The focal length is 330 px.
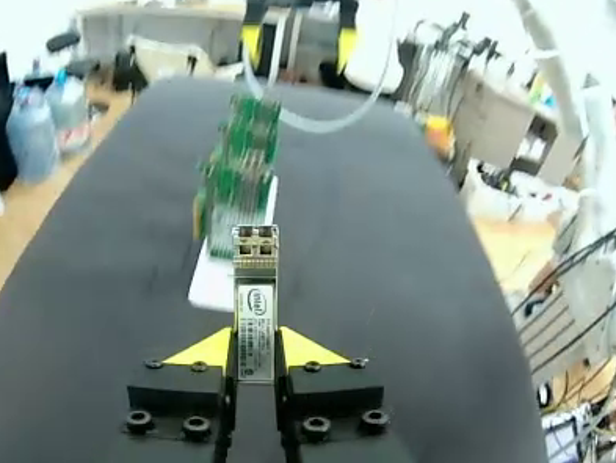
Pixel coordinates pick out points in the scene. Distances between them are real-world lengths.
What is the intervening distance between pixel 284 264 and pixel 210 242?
0.372 ft

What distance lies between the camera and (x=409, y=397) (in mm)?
310

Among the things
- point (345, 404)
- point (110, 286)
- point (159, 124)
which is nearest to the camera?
point (345, 404)

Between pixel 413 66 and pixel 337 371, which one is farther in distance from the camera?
pixel 413 66

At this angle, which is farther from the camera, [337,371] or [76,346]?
[76,346]

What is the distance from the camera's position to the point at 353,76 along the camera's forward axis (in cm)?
204.2

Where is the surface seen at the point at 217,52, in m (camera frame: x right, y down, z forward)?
(-0.809, -1.677, 2.684)

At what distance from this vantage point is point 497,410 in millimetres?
308

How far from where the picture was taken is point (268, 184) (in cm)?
28.0

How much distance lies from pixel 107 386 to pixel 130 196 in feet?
0.906

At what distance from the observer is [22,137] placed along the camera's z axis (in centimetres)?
113.0

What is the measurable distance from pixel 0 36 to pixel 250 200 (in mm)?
2252

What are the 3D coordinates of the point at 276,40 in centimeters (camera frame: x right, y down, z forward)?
(-18.4, -136.1, 207.0)

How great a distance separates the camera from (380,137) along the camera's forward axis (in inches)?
28.32

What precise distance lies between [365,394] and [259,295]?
0.152 ft

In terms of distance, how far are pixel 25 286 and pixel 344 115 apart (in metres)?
0.732

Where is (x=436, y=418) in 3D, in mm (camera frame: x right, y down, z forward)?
(145, 199, 295)

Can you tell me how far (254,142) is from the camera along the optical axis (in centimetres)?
32.8

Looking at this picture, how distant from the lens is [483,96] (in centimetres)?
177.5

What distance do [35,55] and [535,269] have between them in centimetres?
368.0

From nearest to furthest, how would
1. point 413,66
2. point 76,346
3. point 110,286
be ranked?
point 76,346 < point 110,286 < point 413,66

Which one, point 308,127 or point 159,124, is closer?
point 159,124

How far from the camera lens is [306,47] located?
240.7 cm
